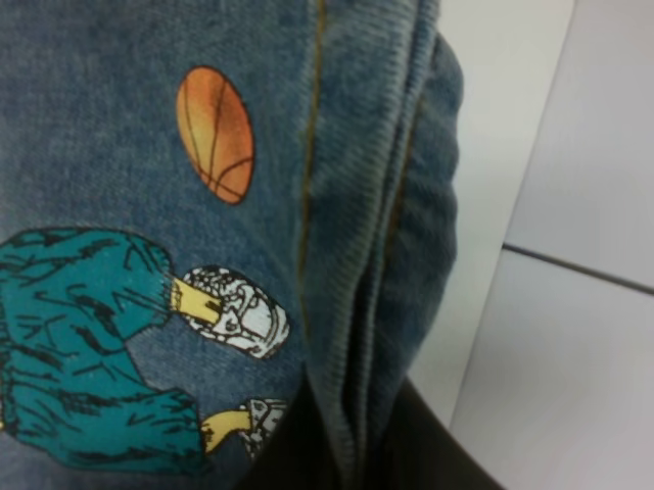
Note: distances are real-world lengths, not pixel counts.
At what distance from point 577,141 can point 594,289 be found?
0.281ft

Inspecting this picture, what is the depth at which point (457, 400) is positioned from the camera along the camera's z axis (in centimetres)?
38.7

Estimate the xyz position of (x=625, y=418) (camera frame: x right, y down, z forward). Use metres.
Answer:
(0.166, 0.096, 0.351)

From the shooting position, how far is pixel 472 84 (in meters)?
0.340

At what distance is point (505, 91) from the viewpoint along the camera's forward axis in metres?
0.353

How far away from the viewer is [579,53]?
359 millimetres

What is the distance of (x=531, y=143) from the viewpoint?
37.3cm

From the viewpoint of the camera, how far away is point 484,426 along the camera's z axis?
1.317ft

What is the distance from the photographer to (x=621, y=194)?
1.131 feet

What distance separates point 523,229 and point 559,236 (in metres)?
0.021

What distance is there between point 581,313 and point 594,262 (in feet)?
0.105

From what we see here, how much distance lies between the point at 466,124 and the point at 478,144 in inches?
0.60

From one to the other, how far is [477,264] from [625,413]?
0.115 meters

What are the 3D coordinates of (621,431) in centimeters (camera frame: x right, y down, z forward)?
(16.4, 10.3, 35.3)

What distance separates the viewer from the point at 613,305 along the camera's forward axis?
35.4cm

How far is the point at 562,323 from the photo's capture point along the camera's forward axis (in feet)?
1.232

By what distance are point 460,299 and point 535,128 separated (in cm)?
11.1

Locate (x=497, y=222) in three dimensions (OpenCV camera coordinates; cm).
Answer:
(10.0, -1.5, 37.2)
